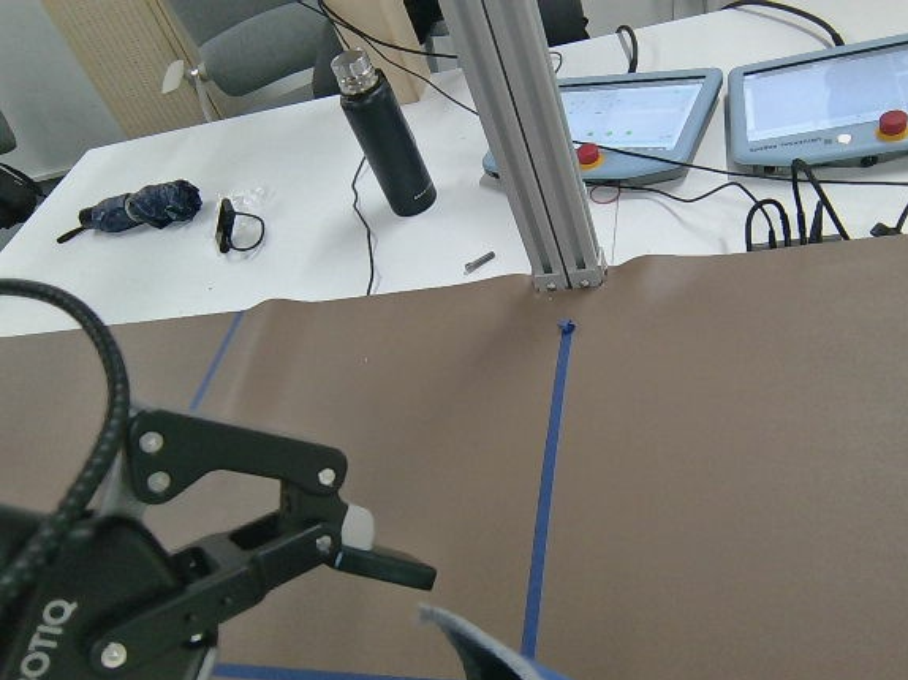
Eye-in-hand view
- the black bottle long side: 9.2 in
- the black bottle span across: 2.7 in
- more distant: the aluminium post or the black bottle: The black bottle
